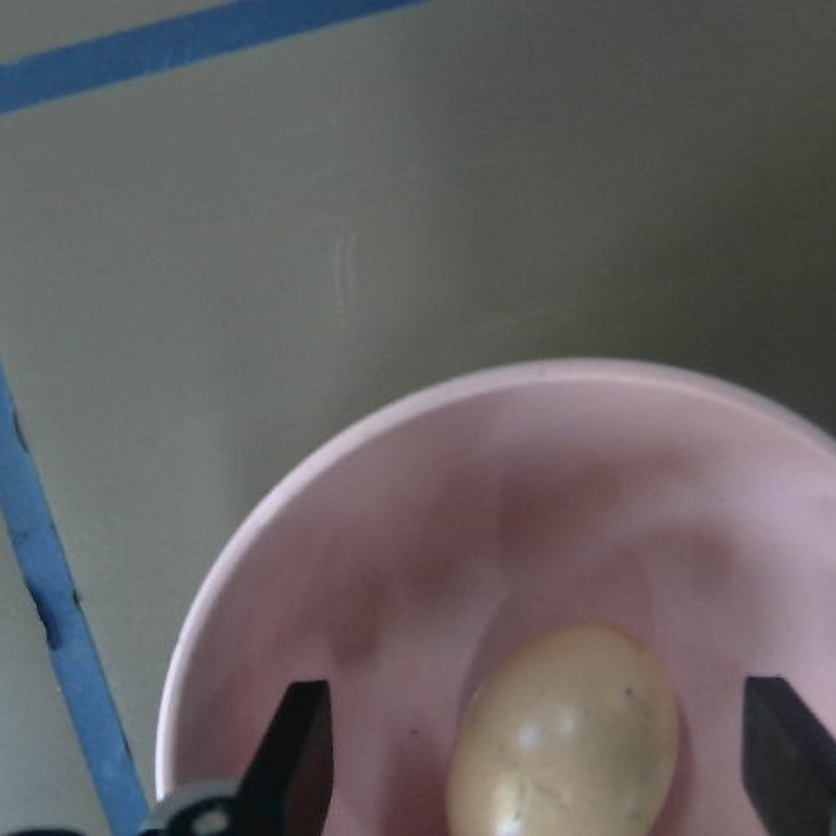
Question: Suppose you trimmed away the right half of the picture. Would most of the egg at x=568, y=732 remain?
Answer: No

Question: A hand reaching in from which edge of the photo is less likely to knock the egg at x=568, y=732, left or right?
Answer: Left

